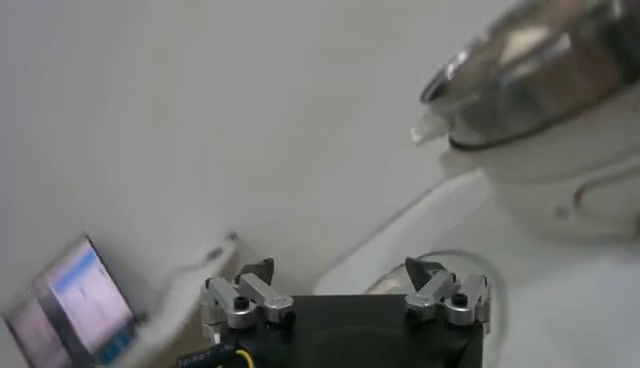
Along the camera's viewing axis, point column 34, row 200 is 30.9 in out.
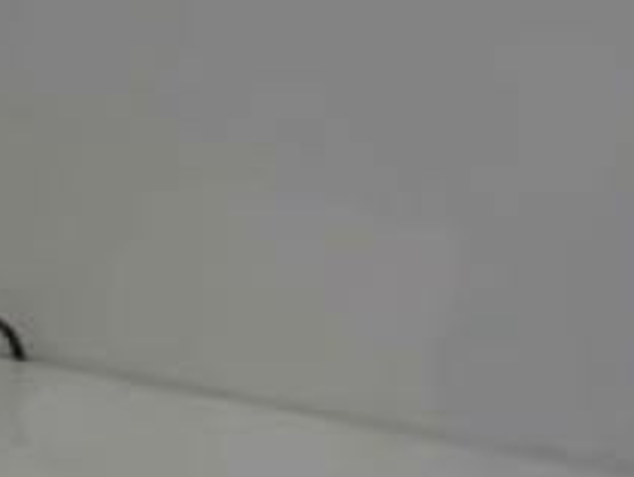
Along the camera's viewing axis, point column 398, row 353 is 23.2 in out.
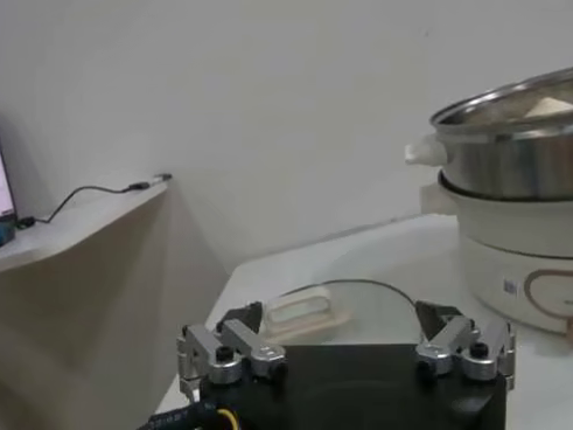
Along the camera's viewing axis, point column 61, row 286 is 35.3 in out.
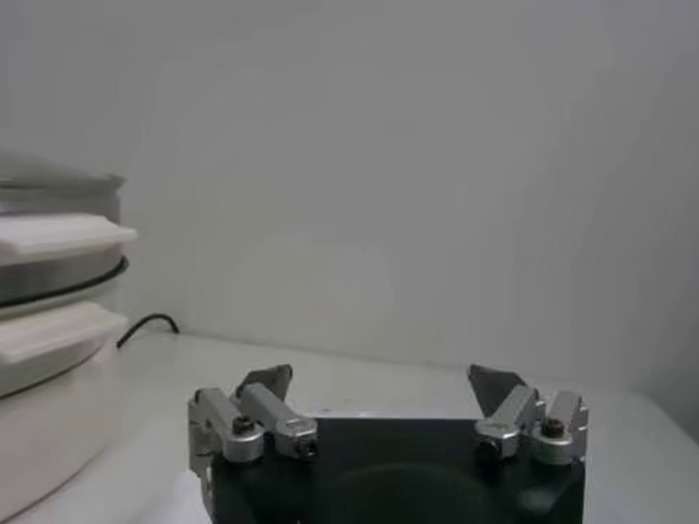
Along the camera's viewing axis, point column 450, row 187 is 21.6 in out.
